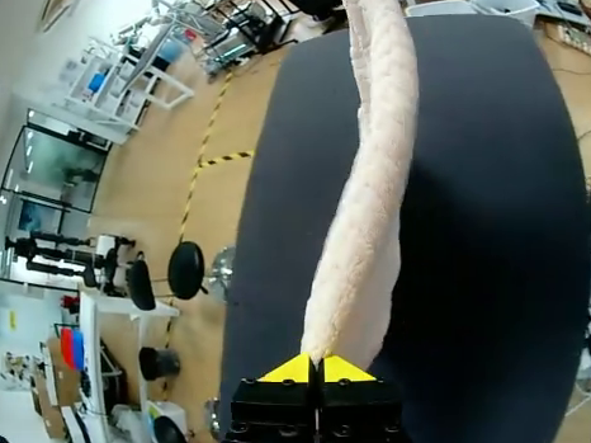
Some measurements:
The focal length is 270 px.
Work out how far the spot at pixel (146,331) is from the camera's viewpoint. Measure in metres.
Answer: Approximately 1.828 m.
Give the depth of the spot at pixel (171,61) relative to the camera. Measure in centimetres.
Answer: Approximately 339.3 cm.
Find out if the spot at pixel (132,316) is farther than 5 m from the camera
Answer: No.
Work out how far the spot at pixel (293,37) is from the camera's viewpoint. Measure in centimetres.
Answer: Approximately 191.6 cm.
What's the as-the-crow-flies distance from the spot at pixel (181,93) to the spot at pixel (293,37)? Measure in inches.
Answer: Approximately 56.6 in.
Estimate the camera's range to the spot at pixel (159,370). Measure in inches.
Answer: Approximately 58.4 in.
